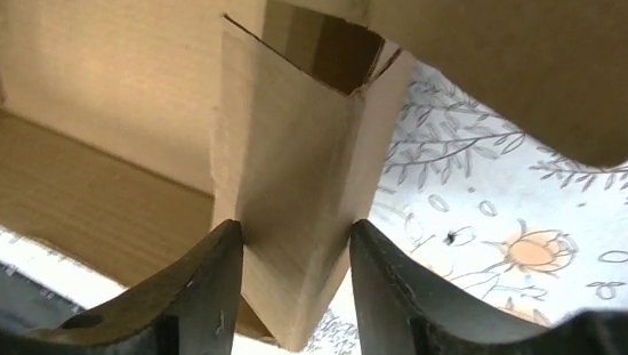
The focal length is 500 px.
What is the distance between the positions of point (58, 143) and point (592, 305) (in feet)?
0.701

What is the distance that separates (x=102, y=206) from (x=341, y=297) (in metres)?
0.102

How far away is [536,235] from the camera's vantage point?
0.523 feet

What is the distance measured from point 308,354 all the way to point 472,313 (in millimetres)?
162

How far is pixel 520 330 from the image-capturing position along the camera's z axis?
7.1cm

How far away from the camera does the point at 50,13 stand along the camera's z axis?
18.1 cm

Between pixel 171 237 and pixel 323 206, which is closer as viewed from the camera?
pixel 323 206

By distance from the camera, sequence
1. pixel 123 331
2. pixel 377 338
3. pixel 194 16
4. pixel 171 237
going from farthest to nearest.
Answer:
pixel 171 237 > pixel 194 16 > pixel 377 338 > pixel 123 331

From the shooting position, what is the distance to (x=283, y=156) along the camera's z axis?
120 millimetres

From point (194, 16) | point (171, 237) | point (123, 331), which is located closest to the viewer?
point (123, 331)

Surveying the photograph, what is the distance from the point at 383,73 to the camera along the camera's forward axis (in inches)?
4.11

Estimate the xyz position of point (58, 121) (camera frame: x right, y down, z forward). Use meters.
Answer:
(-0.110, -0.024, 0.208)

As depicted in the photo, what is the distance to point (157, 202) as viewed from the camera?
0.637ft

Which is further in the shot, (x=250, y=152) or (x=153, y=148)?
(x=153, y=148)

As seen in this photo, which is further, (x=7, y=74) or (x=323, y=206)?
(x=7, y=74)

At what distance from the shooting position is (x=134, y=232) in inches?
7.29

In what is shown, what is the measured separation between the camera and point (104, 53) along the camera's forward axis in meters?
0.182

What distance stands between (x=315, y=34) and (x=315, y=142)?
24 mm

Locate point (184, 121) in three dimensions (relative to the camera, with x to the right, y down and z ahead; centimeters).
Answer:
(-4.9, -2.1, 18.3)

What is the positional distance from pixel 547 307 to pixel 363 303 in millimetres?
89

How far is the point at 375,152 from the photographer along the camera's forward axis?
0.426 feet

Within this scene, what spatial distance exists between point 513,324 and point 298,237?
0.218 feet

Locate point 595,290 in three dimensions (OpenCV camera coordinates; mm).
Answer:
(90, 36, 161)
